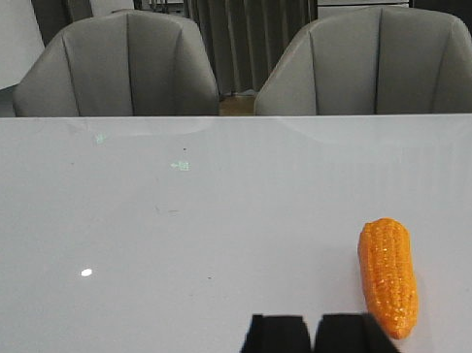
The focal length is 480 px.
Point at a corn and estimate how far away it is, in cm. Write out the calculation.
Pixel: (384, 249)
Opposite edges: (363, 282), (414, 275)
Apparent size = √((414 − 363)² + (282 − 275)²) = 51 px
True size ≈ 4.1 cm
Distance from the camera = focal length × true size / apparent size = 480 × 4.1 / 51 = 38.6 cm
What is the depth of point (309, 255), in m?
0.469
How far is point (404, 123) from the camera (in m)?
0.829
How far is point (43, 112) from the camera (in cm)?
114.0
